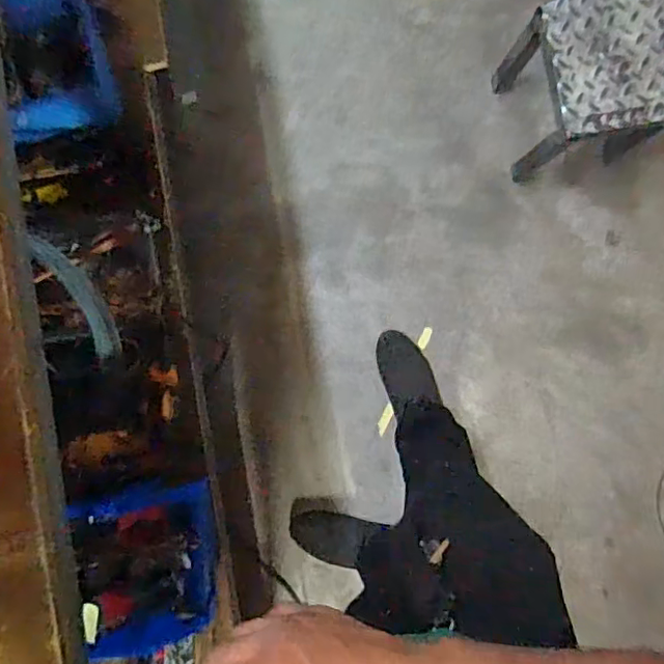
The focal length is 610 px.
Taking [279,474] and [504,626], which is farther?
[279,474]

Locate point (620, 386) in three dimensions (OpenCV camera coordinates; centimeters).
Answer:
(58.7, 11.0, 121.3)

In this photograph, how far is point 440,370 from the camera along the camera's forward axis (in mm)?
1192

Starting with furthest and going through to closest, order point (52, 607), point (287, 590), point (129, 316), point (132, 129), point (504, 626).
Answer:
point (287, 590) > point (132, 129) > point (129, 316) > point (504, 626) > point (52, 607)

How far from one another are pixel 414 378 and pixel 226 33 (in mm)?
785

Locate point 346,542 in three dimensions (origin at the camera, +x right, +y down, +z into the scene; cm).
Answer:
(2.5, 37.0, 107.6)

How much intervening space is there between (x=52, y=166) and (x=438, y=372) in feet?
2.517

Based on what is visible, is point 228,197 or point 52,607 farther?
point 228,197

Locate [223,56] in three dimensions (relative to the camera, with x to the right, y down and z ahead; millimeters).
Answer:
(-218, -555, 1221)

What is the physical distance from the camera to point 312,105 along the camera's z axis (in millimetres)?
1220

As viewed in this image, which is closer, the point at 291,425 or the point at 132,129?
the point at 132,129

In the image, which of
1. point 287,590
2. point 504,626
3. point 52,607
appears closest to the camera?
point 52,607

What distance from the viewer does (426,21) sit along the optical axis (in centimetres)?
120.9

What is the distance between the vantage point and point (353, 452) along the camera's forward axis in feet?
3.827

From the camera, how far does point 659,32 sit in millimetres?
952

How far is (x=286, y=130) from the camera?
121.8 centimetres

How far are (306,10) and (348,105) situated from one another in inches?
8.51

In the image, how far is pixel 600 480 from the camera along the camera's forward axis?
118.6 centimetres

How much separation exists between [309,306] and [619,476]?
70.0 cm

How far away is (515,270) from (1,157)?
3.186 feet

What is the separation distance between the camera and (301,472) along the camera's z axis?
1.177m

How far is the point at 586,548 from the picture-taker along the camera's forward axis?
1.175 metres

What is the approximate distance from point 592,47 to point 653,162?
1.013 feet
